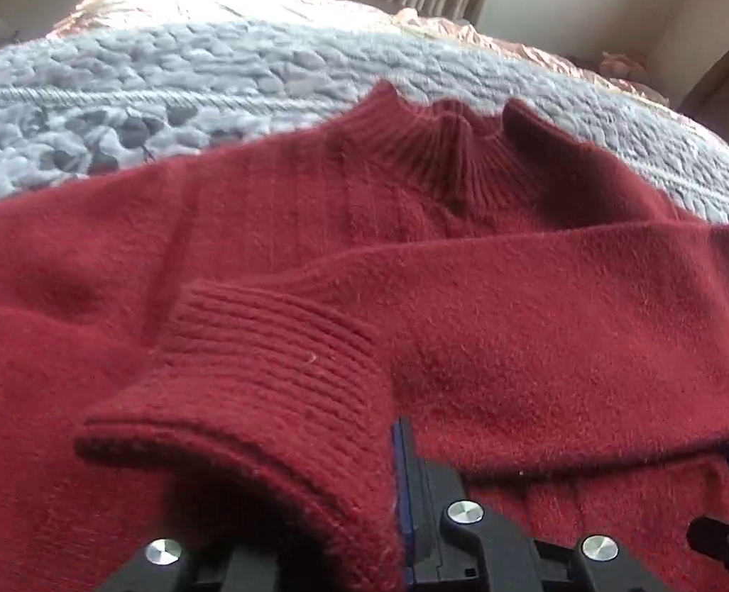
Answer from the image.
(1) Check whether the distance from the camera to the spot at pixel 106,212 exceeds 400 millimeters. Write 1 for yes and 0 for no.
Solution: 0
(2) How much larger is the depth of the spot at pixel 429,1 than that of the spot at pixel 640,339, in millimetres?
Solution: 1120 millimeters
(3) Please report the distance between the lens and the spot at pixel 212,239. Measure in millimetres.
Solution: 185 millimeters
(4) Give me the depth of the spot at pixel 41,535. Measure in millimetres.
Solution: 87 millimeters
(5) Does the spot at pixel 141,495 fall at a range of less than 190 millimeters from the camera? Write 1 for yes and 0 for no.
Solution: 1
(6) What distance separates the spot at pixel 276,452 from the camera, in millimetres?
Solution: 66 millimeters
